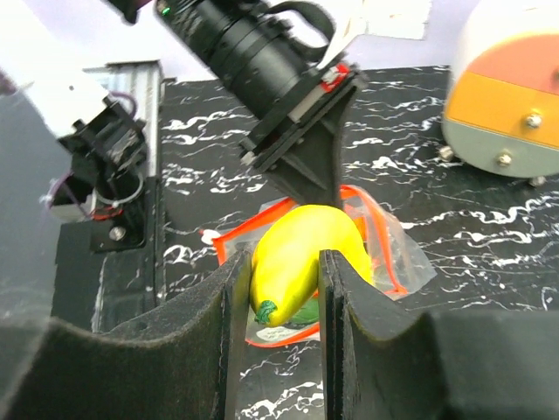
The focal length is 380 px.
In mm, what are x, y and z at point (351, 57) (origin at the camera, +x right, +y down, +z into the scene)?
(151, -317, 781)

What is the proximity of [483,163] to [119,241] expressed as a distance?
21.85 inches

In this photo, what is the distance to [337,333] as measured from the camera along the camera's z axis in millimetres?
88

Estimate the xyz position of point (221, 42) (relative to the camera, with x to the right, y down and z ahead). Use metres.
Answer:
(-0.039, -0.113, 0.260)

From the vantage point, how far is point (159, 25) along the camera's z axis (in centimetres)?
71.1

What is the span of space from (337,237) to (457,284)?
405mm

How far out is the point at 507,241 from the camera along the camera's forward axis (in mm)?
539

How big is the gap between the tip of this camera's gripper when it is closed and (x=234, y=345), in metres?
0.052

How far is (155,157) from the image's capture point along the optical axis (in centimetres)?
61.6

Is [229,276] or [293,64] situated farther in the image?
[293,64]

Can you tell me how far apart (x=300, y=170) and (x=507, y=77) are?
0.368m

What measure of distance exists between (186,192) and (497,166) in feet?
1.597

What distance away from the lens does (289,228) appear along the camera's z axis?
15.8 centimetres

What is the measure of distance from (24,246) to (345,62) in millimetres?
493

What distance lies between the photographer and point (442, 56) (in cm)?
81.1

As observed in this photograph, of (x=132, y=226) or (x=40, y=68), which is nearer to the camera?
(x=40, y=68)

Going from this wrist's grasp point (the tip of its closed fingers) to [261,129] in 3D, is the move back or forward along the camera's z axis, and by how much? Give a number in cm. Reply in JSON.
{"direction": "forward", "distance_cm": 11.3}

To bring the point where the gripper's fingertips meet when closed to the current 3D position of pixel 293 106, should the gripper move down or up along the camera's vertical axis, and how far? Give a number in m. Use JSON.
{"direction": "up", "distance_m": 0.087}

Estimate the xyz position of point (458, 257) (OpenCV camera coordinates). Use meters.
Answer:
(0.255, 0.068, 0.521)

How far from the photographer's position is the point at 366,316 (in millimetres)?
78

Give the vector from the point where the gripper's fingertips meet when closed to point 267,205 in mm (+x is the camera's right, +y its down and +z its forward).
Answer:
(-19, -26, 414)

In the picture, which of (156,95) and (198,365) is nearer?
(198,365)

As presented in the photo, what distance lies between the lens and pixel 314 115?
26.0cm

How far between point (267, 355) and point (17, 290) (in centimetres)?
32.0

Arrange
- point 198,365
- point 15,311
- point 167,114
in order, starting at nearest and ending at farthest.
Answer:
point 198,365 → point 15,311 → point 167,114

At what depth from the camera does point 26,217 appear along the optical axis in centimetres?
54.8

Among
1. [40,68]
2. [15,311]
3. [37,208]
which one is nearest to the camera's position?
[40,68]
